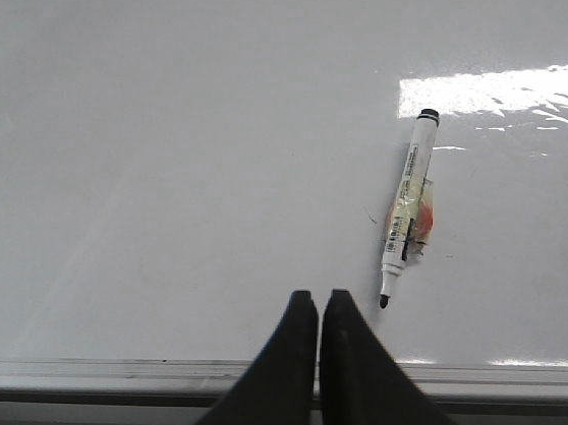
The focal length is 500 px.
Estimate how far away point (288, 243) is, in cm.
34.1
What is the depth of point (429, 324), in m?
0.317
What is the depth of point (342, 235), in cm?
34.1
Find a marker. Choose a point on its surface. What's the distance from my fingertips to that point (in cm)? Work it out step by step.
Where the fingertips would meet: pixel (318, 326), depth ≈ 11.6 cm
Marker: pixel (413, 179), depth ≈ 34.8 cm
Forward = object depth - fingertip depth = 34.8 - 11.6 = 23.2 cm
Right of the fingertips ≈ 6.5 cm
Down from the fingertips ≈ -3.6 cm
Straight-line distance = sqrt(forward^2 + right^2 + down^2) = sqrt(23.2^2 + 6.5^2 + (-3.6)^2) = 24.4 cm
